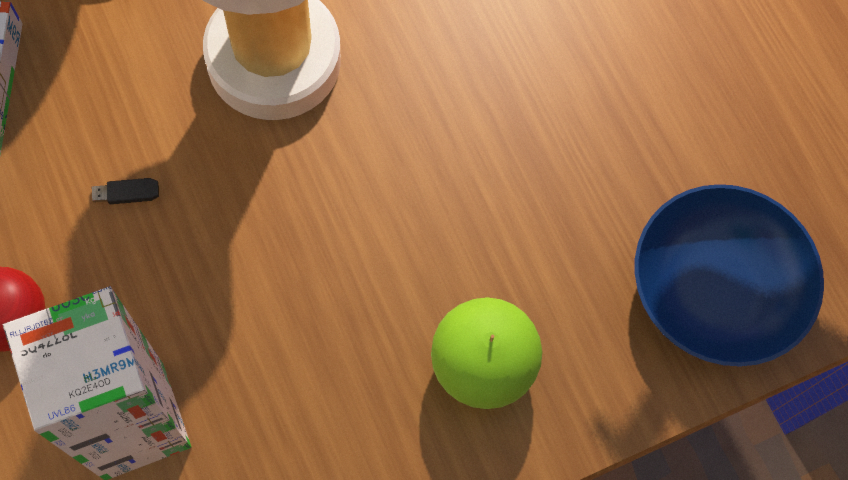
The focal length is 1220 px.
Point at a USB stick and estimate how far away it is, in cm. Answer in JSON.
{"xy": [126, 191], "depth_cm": 94.9}
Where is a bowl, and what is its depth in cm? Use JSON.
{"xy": [729, 275], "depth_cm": 95.1}
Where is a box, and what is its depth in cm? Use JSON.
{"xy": [96, 385], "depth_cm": 70.6}
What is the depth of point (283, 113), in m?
0.970
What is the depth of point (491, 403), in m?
0.866
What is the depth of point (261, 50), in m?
0.916
